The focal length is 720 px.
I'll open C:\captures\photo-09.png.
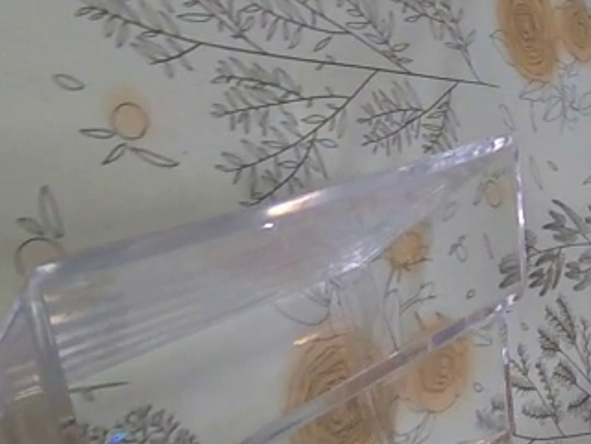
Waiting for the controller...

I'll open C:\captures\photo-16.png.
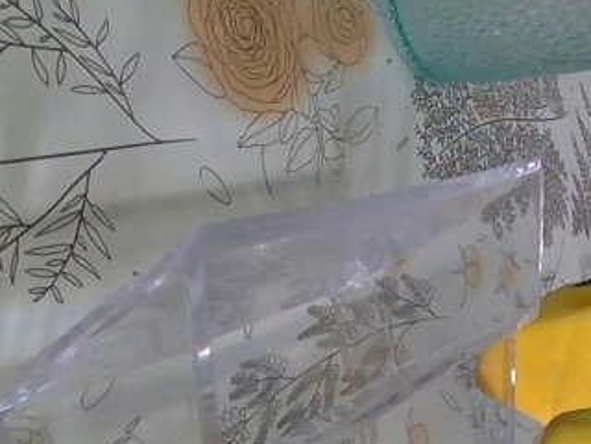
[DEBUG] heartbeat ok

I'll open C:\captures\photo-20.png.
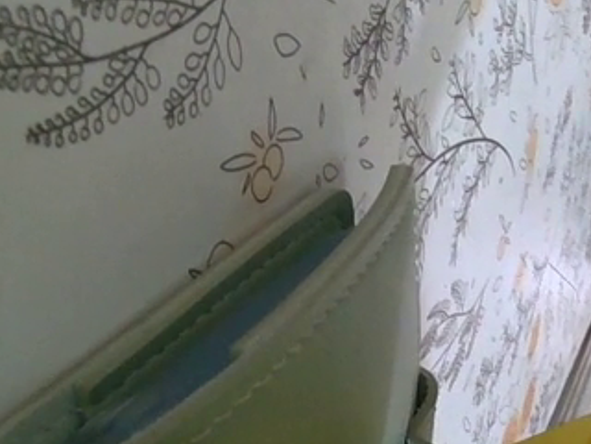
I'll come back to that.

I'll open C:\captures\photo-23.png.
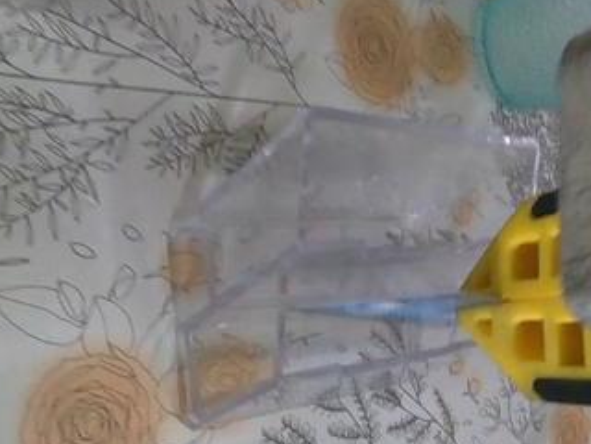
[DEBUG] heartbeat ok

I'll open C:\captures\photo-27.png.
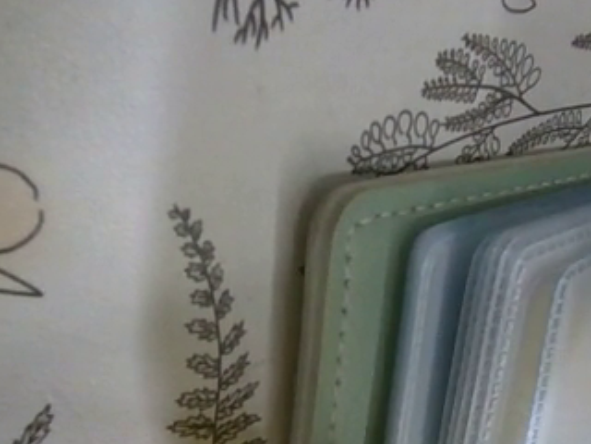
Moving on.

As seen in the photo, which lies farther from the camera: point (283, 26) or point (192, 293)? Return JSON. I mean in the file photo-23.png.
{"result": "point (283, 26)"}
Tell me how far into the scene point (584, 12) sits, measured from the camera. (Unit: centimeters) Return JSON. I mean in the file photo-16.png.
{"result_cm": 19.4}
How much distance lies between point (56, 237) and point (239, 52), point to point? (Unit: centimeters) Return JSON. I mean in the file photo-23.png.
{"result_cm": 8.7}
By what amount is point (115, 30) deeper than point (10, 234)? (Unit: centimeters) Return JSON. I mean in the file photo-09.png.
{"result_cm": 2.3}
